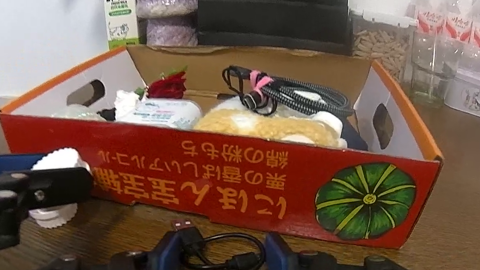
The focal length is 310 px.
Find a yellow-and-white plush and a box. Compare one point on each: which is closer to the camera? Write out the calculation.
Yellow-and-white plush: at (230, 118), depth ≈ 20.0 cm
Box: at (367, 198), depth ≈ 15.8 cm
Compare the depths: 15.8 < 20.0
Closer to the camera: box
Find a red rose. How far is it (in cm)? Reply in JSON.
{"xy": [170, 86], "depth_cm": 34.5}
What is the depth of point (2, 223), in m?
0.085
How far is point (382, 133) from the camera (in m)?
0.242
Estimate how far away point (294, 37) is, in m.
0.463
